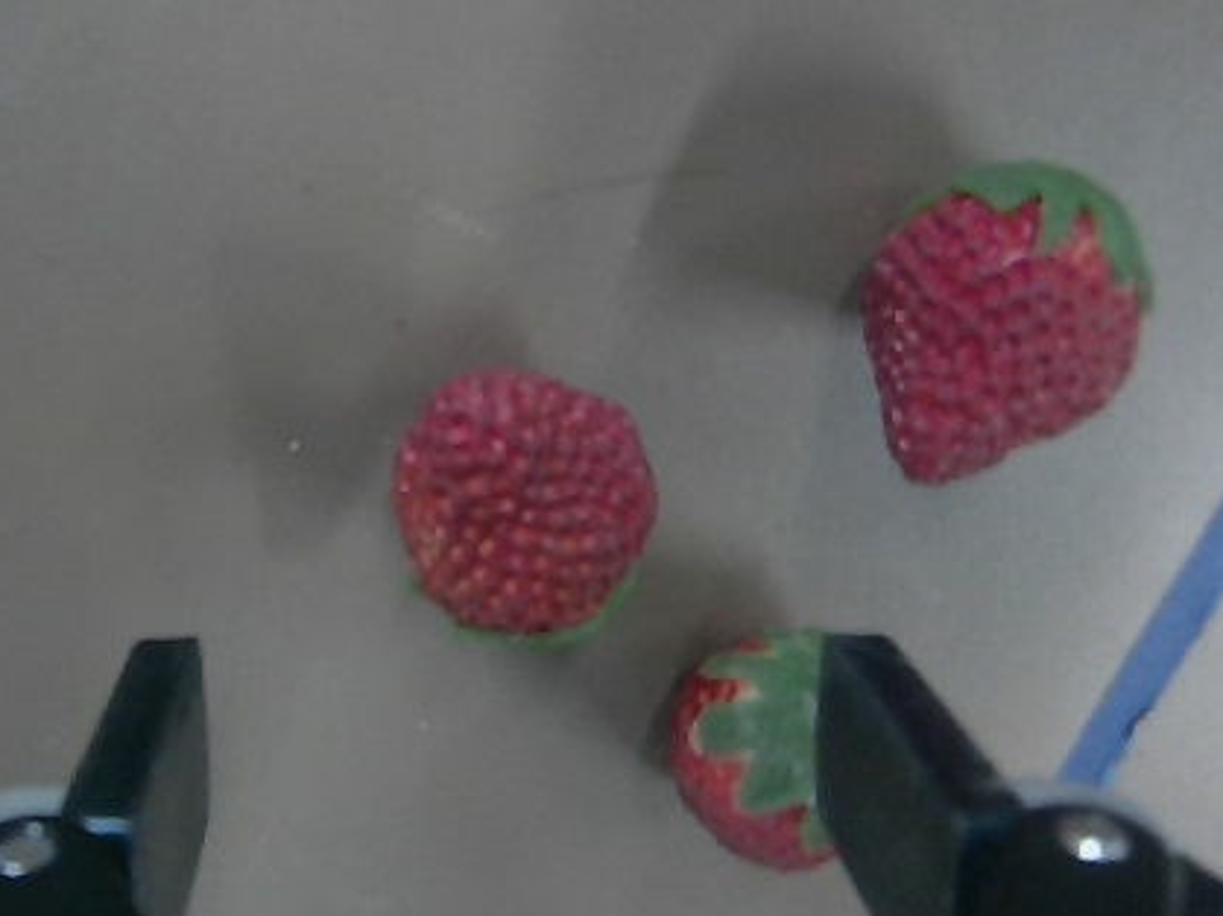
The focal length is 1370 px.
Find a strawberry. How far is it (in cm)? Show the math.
Position in the image: (1010, 288)
Edges: (944, 192), (1055, 431)
Size in the image = √((1055 − 944)² + (431 − 192)²) = 264 px
True size ≈ 3.0 cm
Depth = focal length × true size / size in the image = 1370 × 3.0 / 264 = 15.6 cm
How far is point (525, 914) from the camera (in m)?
0.215
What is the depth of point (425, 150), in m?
0.162
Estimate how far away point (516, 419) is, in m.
0.150
